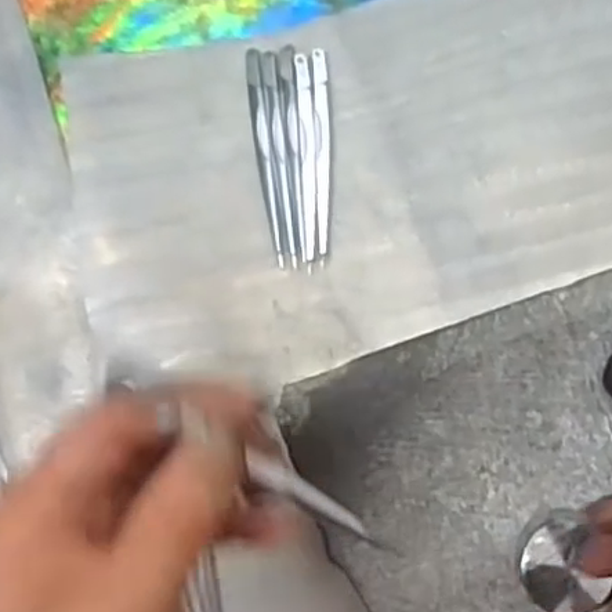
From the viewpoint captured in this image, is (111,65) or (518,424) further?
(111,65)

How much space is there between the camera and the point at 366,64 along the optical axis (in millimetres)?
389

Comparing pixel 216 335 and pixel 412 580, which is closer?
pixel 412 580

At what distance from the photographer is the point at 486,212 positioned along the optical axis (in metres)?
0.363

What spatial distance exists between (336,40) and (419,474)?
0.220 metres

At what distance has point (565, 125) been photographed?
0.357 metres

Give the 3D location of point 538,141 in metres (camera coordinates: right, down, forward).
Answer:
(0.111, -0.079, 0.359)

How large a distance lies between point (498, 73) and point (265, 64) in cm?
11.6

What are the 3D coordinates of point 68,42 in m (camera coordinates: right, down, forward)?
(-0.118, -0.136, 0.425)

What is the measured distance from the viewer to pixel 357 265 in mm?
378

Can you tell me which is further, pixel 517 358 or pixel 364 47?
pixel 364 47

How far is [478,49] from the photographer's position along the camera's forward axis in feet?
1.207

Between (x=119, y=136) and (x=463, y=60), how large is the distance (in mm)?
172

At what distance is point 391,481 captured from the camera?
1.009 feet

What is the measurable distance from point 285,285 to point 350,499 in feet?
0.390

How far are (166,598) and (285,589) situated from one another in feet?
0.583

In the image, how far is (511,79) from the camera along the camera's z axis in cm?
36.2

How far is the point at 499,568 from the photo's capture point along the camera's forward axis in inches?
11.67

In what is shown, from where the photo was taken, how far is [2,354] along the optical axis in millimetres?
403

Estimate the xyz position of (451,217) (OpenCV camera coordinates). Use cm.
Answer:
(7.0, -4.3, 36.8)

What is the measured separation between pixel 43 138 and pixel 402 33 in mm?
186
